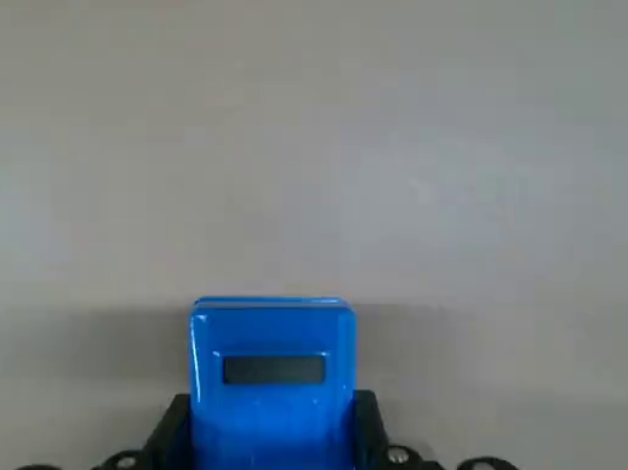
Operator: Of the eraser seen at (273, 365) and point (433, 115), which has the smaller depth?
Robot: That's the eraser seen at (273, 365).
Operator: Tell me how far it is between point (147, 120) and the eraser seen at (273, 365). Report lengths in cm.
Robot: Estimated: 13.7 cm.
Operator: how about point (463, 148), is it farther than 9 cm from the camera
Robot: Yep.
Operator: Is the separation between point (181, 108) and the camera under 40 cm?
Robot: Yep.
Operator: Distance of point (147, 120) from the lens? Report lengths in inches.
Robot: Around 8.5 in.
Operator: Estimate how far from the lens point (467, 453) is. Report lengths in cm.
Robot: Approximately 19.8 cm.
